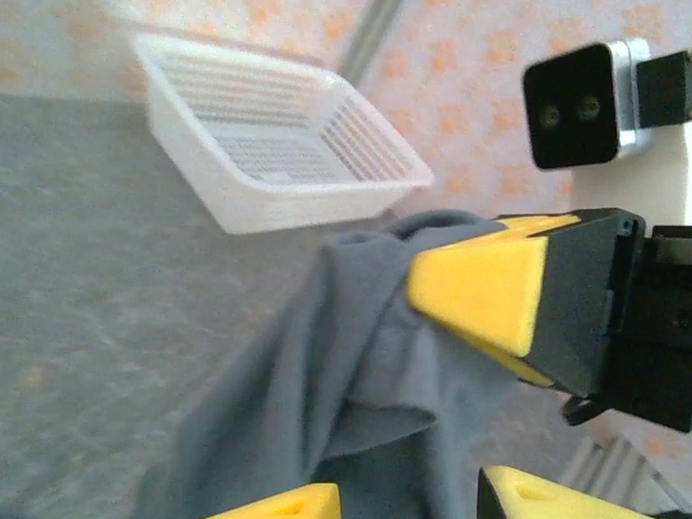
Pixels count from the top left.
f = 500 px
how wide would u say the white basket is Answer: 0.370 m
Give me the range from the camera to the white basket. Answer: 0.753 m
Let me know the depth of the cloth @ (358,395). Answer: 0.145 m
